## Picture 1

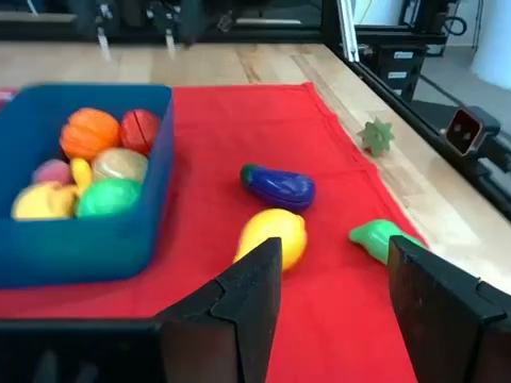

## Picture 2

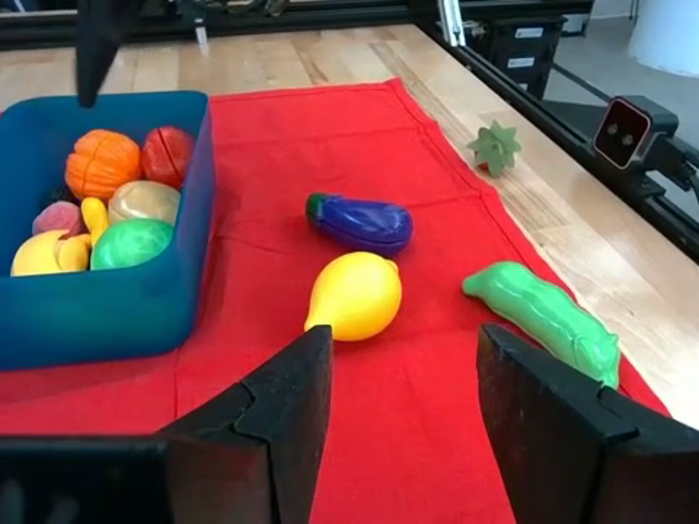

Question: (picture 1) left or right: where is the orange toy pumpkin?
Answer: Left.

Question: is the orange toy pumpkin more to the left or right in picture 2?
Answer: Left.

